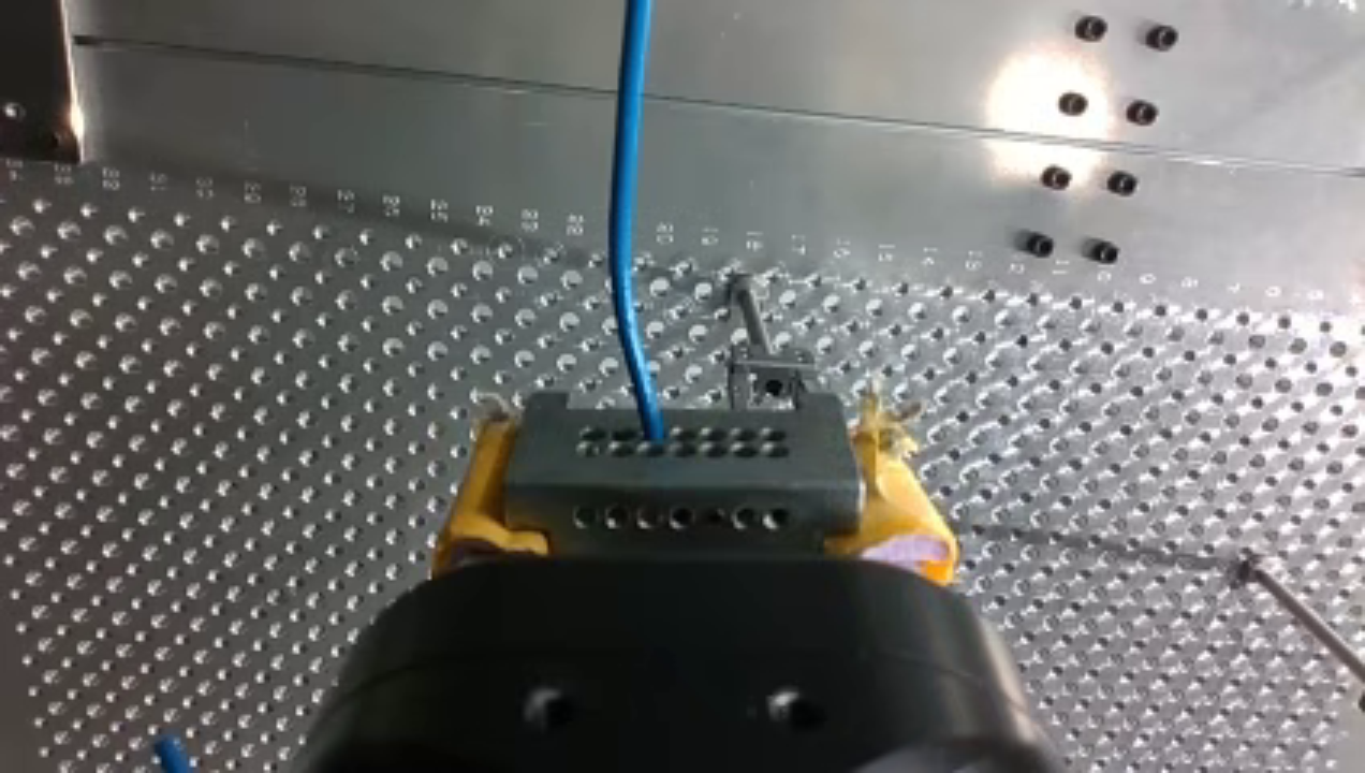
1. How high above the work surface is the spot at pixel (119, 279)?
Approx. 0.0 cm
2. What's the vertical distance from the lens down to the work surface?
Approx. 42.7 cm
